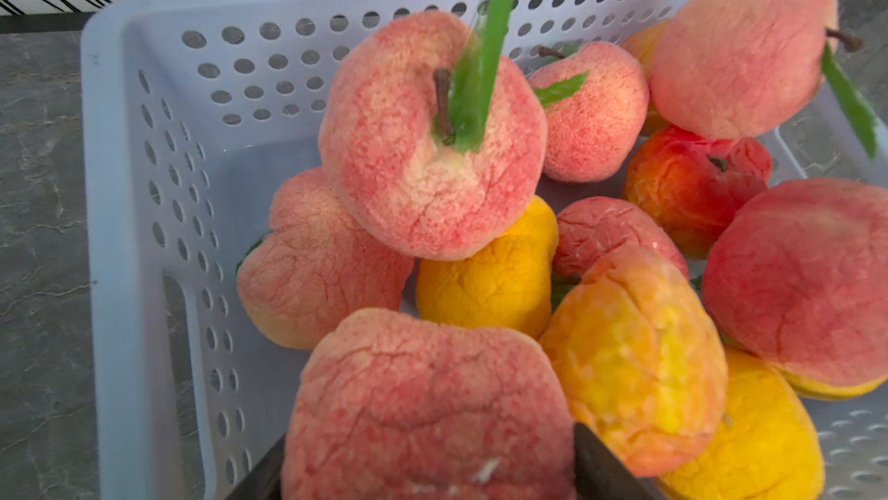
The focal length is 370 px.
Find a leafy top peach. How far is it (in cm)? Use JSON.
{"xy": [432, 152], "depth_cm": 10.4}
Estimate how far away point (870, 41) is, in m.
0.36
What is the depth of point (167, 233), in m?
0.13
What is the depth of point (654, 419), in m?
0.11
